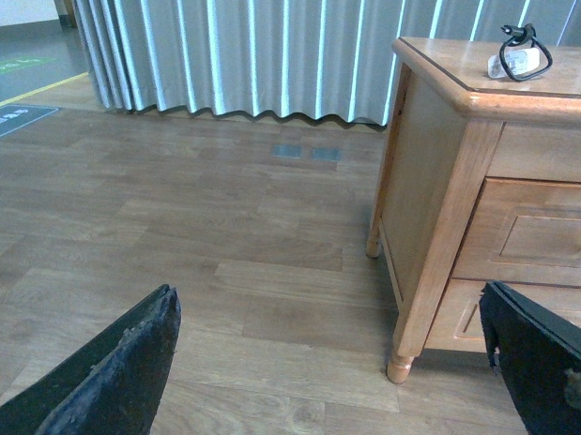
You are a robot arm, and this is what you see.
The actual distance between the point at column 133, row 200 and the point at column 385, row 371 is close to 93.0 centimeters.
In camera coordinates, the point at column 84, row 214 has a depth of 113.2 centimeters.
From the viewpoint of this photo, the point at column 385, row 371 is 68.8 centimeters away.
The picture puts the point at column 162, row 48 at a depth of 178.7 centimeters.
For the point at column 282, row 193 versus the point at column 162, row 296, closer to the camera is the point at column 162, row 296.
